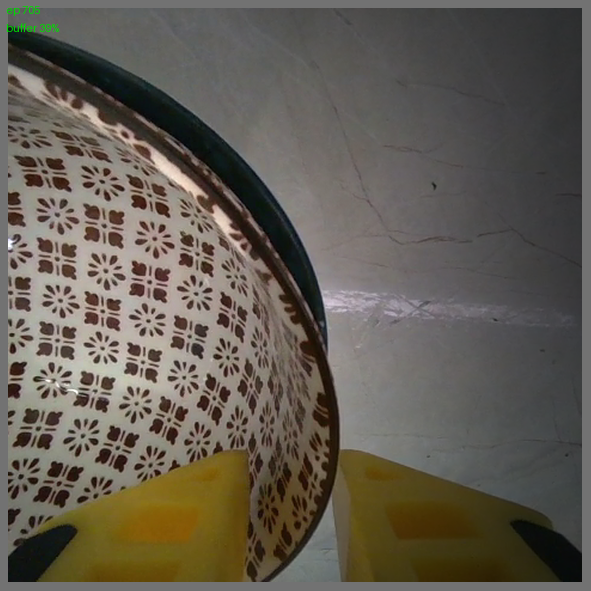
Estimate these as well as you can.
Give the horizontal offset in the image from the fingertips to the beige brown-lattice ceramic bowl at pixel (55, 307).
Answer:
left 6.4 centimetres
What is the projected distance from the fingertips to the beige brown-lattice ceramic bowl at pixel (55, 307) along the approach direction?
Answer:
4.5 centimetres
